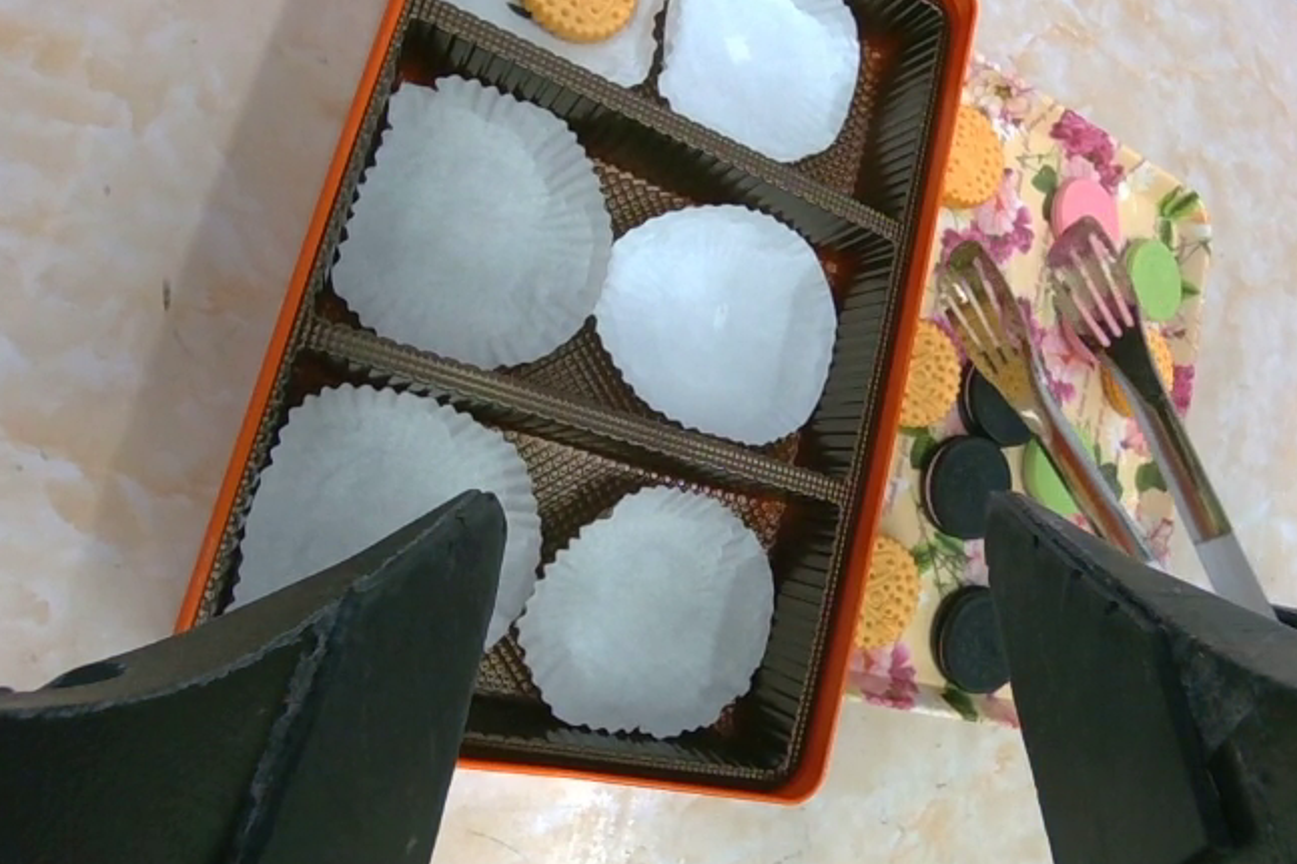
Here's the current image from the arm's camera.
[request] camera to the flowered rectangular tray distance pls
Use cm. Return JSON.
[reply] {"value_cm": 44.5}
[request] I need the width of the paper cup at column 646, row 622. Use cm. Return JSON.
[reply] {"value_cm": 9.4}
